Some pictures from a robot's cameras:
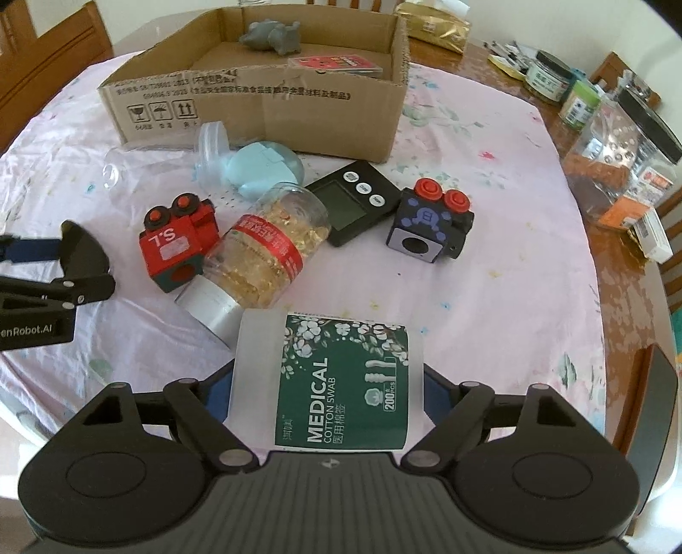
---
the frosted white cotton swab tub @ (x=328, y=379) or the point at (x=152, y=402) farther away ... the frosted white cotton swab tub @ (x=328, y=379)
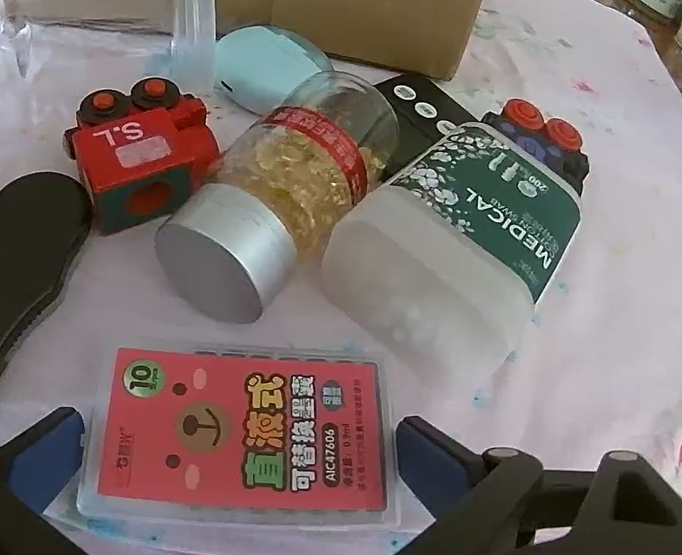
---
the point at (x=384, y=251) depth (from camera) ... 16 centimeters
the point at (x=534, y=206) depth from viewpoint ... 18 centimeters
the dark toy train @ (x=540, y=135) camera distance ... 23 centimeters
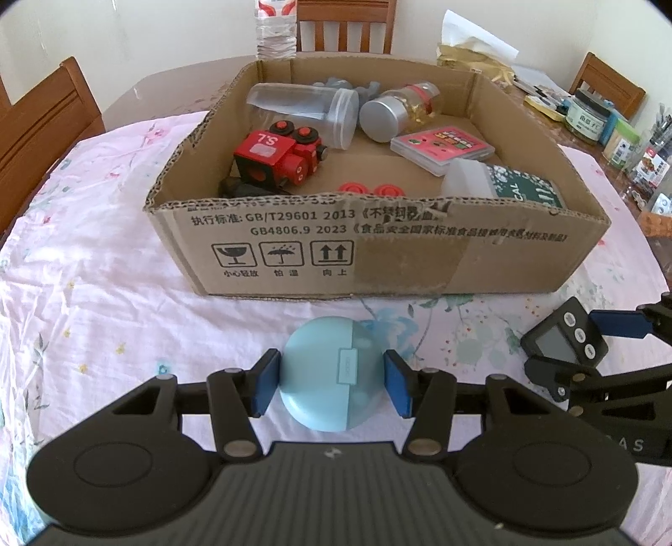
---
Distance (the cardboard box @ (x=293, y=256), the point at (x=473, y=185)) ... 11 centimeters
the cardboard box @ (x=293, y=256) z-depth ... 15 centimeters
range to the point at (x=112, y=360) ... 16 centimeters
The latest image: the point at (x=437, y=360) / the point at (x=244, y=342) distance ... 11 centimeters
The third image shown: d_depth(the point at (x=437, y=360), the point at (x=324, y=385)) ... 3 centimeters
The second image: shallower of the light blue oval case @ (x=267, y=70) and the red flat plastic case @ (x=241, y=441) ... the red flat plastic case
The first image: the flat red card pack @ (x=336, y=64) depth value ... 26 centimeters
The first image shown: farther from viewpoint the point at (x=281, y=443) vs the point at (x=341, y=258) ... the point at (x=341, y=258)
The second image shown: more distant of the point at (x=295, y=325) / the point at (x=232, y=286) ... the point at (x=295, y=325)
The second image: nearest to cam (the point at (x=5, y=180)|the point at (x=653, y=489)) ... the point at (x=653, y=489)
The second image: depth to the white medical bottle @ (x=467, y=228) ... 16 centimeters
